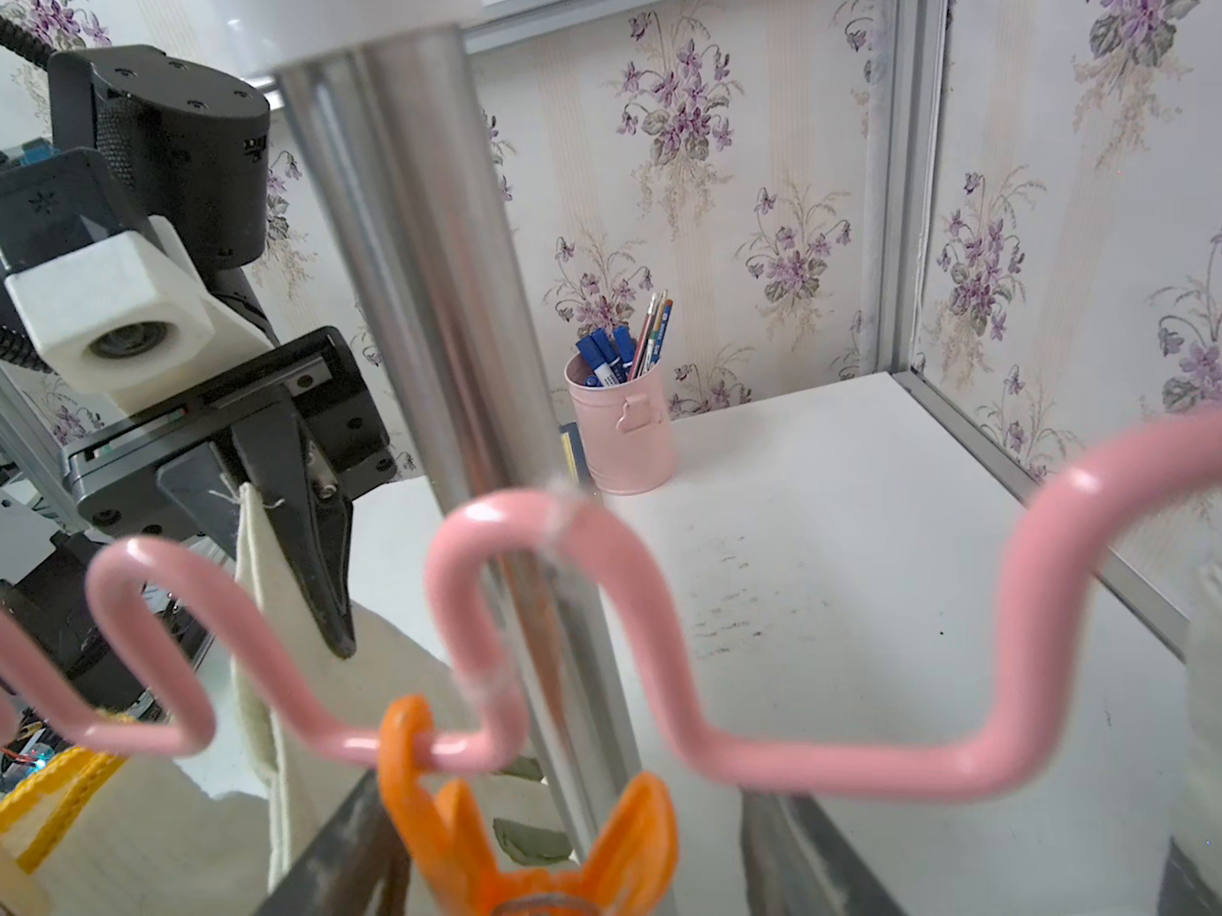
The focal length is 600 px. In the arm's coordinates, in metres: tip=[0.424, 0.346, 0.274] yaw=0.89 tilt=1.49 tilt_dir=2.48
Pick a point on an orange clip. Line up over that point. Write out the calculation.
Orange clip: at (530, 877)
Going straight down, the gripper lands at: (570, 779)
Offset right in the picture ≈ -0.006 m
Offset up in the picture ≈ -0.011 m
Picture right, in the arm's axes = (cos(yaw), sin(yaw)) = (cos(0.89), sin(0.89)) = (0.629, 0.777)
Picture up, in the arm's axes = (-sin(yaw), cos(yaw)) = (-0.777, 0.629)
Move = offset right × picture right + offset up × picture up = -0.006 × (0.629, 0.777) + (-0.011) × (-0.777, 0.629) = (0.005, -0.012) m
Target = tip + move = (0.424, 0.346) + (0.005, -0.012) = (0.429, 0.334) m
Length of the move = √(0.005² + (-0.012)²) = 0.013 m
Already lined up (within 0.02 m)? 0.013 < 0.02, so yes
